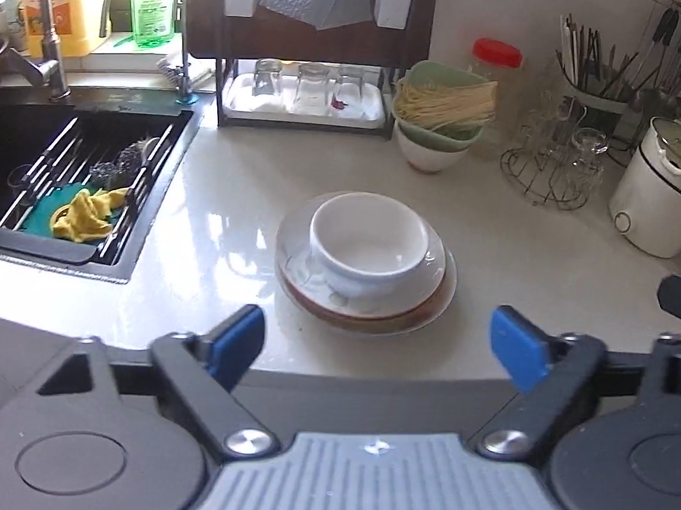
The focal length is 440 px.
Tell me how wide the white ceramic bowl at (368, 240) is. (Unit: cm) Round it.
12 centimeters
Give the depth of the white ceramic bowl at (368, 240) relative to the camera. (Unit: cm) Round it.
50 centimeters
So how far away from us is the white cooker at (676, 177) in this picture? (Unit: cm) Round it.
55 centimeters
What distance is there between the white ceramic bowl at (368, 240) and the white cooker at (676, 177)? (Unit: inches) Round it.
19 inches
